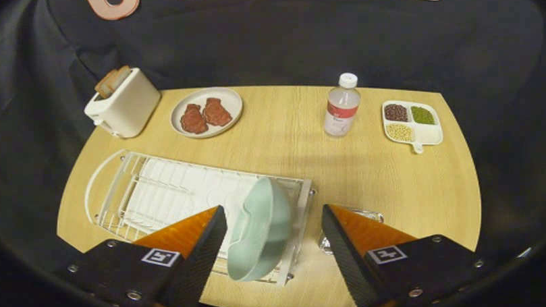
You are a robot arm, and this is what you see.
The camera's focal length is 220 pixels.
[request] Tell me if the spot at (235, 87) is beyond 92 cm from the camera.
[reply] No.
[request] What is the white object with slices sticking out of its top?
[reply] A toaster with bread
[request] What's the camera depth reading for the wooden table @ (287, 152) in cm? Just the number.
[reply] 46
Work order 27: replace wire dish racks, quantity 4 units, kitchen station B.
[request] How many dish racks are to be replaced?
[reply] 4 units
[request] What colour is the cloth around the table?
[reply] The cloth is black.
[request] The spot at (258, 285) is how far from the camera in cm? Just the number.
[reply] 32
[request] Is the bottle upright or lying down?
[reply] The bottle is standing upright.
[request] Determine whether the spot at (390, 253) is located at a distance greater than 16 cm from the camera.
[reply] No.
